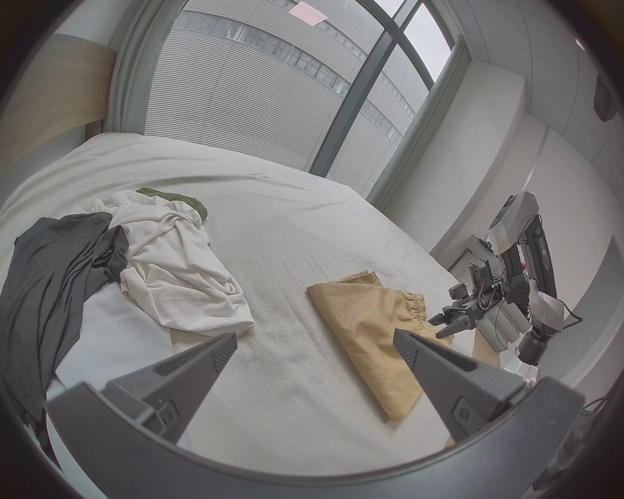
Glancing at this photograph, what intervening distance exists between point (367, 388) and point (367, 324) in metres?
0.097

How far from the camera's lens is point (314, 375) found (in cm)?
18.6

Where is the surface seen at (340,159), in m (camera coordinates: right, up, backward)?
(0.265, 0.824, -1.420)

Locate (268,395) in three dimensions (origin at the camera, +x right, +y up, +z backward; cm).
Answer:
(-4.8, -16.1, -14.6)

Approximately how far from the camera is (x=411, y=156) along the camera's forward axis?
1.553 m

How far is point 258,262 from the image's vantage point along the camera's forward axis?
0.302m

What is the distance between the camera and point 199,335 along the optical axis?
0.530ft

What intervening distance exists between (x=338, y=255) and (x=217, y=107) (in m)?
1.189

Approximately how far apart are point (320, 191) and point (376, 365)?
85.9 cm

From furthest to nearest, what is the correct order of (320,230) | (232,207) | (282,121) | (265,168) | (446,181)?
(446,181)
(282,121)
(265,168)
(320,230)
(232,207)

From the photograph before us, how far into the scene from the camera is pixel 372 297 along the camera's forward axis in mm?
303

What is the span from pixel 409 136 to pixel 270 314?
2024 millimetres

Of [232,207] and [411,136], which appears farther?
[411,136]

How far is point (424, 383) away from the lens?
0.053 meters

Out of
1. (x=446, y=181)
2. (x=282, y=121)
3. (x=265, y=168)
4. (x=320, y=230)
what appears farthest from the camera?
(x=446, y=181)

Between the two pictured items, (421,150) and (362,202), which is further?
(421,150)

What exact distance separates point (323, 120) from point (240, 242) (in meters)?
1.397

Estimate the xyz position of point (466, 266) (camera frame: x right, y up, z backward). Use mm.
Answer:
(2104, -227, -1772)

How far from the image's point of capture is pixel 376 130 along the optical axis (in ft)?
4.407

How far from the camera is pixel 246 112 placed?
2.936ft

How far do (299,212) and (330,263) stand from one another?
232 mm

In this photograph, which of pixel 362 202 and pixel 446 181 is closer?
pixel 362 202

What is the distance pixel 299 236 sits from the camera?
1.414 feet
